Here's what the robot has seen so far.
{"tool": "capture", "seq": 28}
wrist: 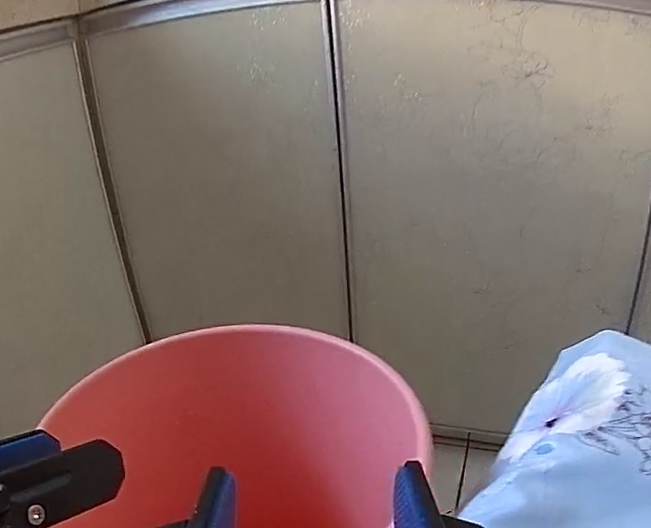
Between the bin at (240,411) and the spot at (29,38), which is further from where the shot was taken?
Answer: spot at (29,38)
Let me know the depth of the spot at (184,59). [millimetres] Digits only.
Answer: 690
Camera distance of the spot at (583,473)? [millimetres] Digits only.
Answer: 230
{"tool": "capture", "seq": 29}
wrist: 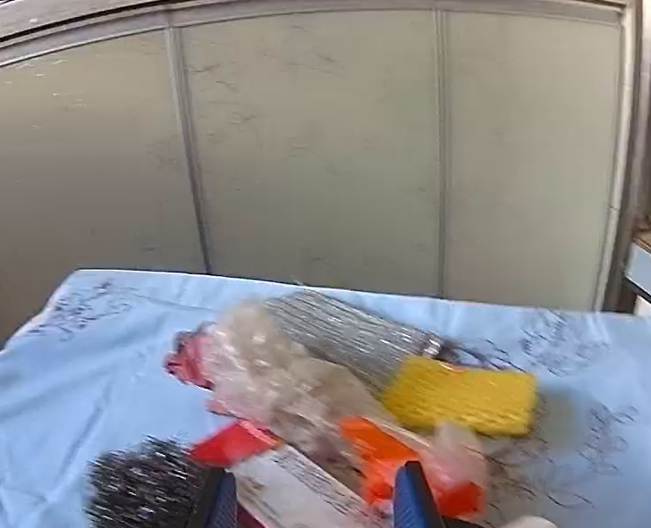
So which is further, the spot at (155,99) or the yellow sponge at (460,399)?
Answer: spot at (155,99)
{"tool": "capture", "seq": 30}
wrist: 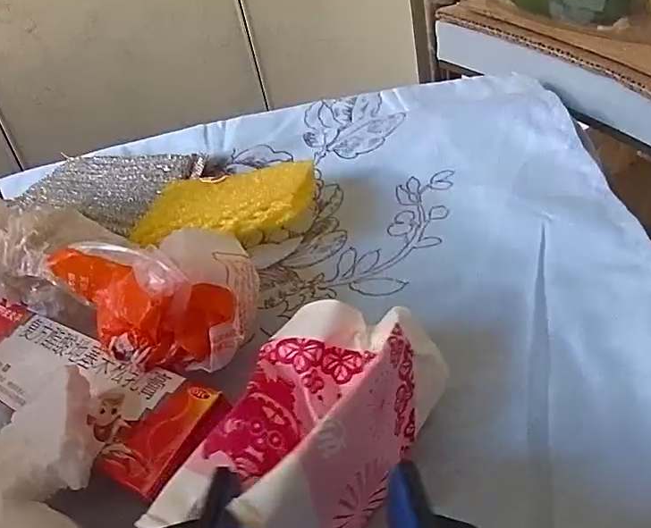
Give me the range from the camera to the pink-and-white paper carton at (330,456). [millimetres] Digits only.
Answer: 116
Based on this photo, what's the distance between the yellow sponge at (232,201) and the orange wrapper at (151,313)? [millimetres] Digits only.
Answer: 85
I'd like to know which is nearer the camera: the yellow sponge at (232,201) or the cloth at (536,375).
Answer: cloth
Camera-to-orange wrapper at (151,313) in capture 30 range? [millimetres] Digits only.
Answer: 152
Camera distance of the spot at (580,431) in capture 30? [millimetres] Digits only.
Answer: 148
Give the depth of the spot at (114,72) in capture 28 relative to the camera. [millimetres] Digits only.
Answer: 728
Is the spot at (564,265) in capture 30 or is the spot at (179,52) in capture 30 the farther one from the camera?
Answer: spot at (179,52) in capture 30
